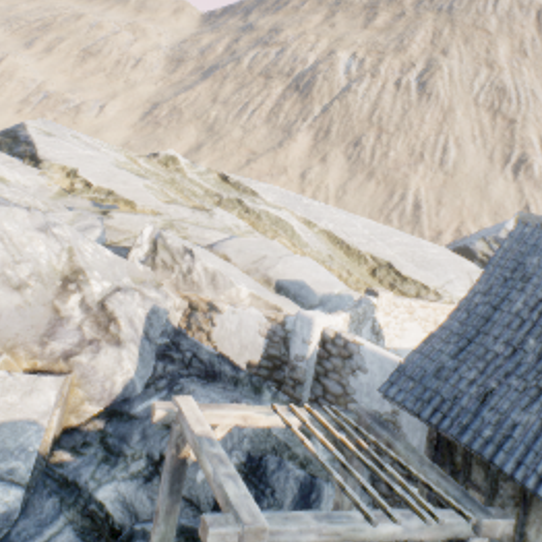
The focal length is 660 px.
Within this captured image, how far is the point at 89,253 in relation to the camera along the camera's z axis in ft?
49.8

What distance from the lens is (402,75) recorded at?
72394 mm

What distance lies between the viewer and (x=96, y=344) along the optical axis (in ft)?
45.3

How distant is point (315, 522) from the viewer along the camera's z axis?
7309 millimetres

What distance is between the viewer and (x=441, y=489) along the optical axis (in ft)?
28.0

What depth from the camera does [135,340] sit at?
565 inches

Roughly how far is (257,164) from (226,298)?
48107 millimetres

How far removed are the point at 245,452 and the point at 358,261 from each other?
1484 centimetres

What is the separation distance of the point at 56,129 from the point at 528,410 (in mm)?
21525

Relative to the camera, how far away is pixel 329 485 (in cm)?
1244

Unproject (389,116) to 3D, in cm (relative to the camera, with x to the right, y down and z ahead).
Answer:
(1253, -1646, 6769)

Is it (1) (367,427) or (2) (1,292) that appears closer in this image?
(1) (367,427)

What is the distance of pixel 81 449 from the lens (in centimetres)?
1226

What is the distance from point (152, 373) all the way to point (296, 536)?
7472 mm

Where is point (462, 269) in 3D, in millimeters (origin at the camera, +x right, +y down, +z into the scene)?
(8345, -249, 29186)

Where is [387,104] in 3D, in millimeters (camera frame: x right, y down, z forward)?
(12623, -18190, 69134)

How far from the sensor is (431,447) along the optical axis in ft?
33.5

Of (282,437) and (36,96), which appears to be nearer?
(282,437)

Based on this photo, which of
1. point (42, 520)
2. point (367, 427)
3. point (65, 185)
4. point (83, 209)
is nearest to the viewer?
point (367, 427)

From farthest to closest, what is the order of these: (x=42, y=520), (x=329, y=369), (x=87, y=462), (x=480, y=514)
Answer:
(x=329, y=369), (x=87, y=462), (x=42, y=520), (x=480, y=514)

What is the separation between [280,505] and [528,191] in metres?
53.5

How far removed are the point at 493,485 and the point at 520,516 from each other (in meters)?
0.50

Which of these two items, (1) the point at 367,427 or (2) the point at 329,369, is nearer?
(1) the point at 367,427
